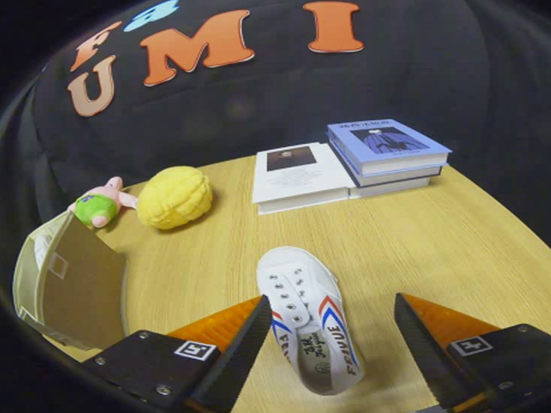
farther target (the point at 468,231, the white book seen at 298,176) ... white book seen at 298,176
extra depth of the point at 193,201 over the white shoe seen at 309,318 (meters) ... 0.169
large dial visible ... No
wooden table position in the image ... 444,251
pixel of the dispenser ... Not in the image
lens-to-yellow plush toy distance (meters) ... 0.349
